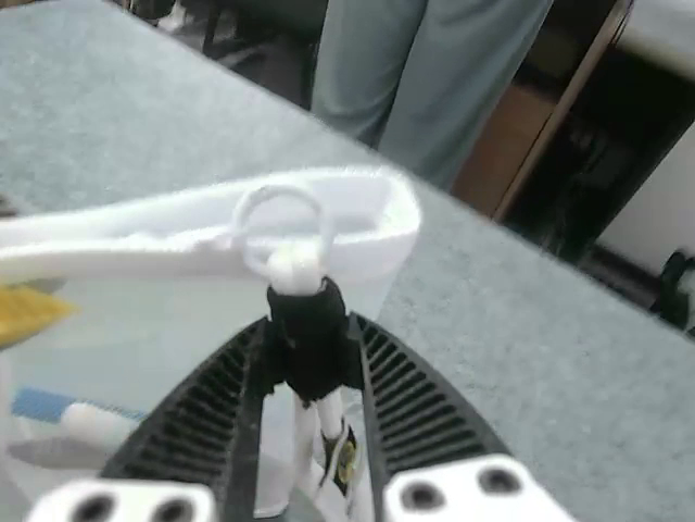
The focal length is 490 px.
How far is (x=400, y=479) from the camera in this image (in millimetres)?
76

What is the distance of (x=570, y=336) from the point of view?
16.49 inches

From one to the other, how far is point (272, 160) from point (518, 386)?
299 millimetres

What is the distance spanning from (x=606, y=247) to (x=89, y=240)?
165.6 centimetres

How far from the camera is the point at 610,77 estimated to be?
46.93 inches

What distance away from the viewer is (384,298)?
1.278ft

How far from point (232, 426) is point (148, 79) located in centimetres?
52.3

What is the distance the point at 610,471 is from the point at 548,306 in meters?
0.14

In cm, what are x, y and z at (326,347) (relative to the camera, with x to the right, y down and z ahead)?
(-0.4, 2.4, 12.6)

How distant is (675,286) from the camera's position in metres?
1.41

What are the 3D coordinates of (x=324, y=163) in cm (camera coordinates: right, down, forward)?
(-1.8, -9.3, 50.0)

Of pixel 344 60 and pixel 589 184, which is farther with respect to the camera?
pixel 589 184

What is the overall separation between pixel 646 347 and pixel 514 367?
0.475ft

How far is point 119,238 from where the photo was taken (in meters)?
0.12

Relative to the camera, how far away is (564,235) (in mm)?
1498

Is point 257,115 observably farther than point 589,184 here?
No

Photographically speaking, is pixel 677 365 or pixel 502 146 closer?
pixel 677 365

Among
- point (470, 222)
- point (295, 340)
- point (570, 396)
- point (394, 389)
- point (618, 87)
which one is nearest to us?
point (394, 389)

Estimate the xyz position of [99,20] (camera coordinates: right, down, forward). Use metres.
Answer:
(-0.290, -0.280, 0.591)

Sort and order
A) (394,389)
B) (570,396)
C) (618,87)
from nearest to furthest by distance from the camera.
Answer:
(394,389), (570,396), (618,87)

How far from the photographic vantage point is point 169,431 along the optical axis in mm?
88

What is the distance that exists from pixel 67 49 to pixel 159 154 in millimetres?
202

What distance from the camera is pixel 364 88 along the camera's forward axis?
2.861 ft
